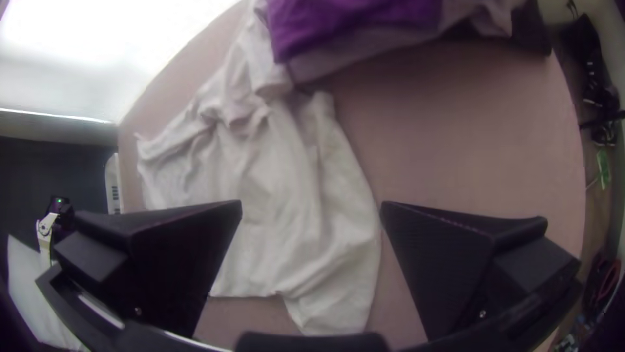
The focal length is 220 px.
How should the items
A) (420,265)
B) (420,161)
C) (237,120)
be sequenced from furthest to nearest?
(237,120) → (420,161) → (420,265)

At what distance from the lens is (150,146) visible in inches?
17.35

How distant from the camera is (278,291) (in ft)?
0.835

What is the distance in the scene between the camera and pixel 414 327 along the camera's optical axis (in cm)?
18.4

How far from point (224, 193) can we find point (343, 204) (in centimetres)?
18.9

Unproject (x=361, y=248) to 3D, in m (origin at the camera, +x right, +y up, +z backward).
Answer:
(0.053, -0.108, -0.225)

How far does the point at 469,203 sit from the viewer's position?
0.579 ft

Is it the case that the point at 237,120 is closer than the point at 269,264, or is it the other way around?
the point at 269,264

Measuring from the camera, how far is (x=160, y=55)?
21.86 inches

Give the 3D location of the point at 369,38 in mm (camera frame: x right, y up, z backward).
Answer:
(52, 104, -186)

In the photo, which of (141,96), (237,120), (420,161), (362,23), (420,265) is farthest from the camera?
(141,96)

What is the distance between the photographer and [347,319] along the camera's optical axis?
0.734 feet

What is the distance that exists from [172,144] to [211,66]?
0.580 feet

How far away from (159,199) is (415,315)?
544 millimetres

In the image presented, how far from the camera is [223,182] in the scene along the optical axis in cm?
32.4

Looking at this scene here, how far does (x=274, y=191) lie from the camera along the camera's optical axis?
279mm

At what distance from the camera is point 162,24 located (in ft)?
1.446

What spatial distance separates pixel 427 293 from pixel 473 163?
168 mm

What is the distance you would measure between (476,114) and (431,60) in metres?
0.072

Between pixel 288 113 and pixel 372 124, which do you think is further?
pixel 288 113

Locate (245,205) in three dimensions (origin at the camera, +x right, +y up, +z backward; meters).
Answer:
(-0.097, -0.079, -0.301)

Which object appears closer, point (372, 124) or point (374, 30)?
point (374, 30)

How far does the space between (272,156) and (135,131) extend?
585 mm
